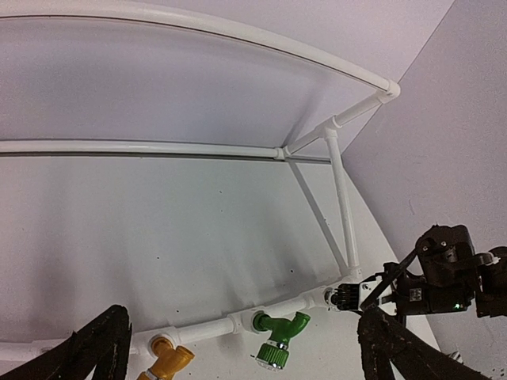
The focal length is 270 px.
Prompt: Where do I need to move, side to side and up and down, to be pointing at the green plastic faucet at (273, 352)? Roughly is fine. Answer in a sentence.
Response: The sideways and vertical offset from the gripper's axis to the green plastic faucet at (273, 352) is 33 mm to the right and 224 mm down.

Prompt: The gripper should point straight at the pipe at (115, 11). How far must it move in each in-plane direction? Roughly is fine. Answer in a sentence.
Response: The end effector points straight at the pipe at (115, 11) after shifting 133 mm to the left and 154 mm up.

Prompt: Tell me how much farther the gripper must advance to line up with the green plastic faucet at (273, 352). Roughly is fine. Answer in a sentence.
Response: Measured along the approach axis, the fingertips are short of the green plastic faucet at (273, 352) by 110 mm.

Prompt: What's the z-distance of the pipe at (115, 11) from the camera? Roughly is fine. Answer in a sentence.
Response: In this image, the depth of the pipe at (115, 11) is roughly 210 mm.

